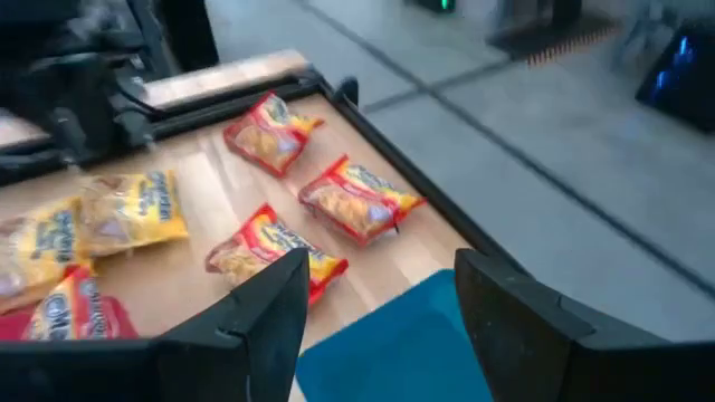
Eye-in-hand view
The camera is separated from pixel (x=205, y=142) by 0.59 m.
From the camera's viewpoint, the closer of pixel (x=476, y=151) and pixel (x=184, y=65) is pixel (x=476, y=151).
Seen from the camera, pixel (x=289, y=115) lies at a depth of 0.58 m.
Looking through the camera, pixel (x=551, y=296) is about 0.07 m away.
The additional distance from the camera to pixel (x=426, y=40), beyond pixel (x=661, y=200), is 1.16 m.
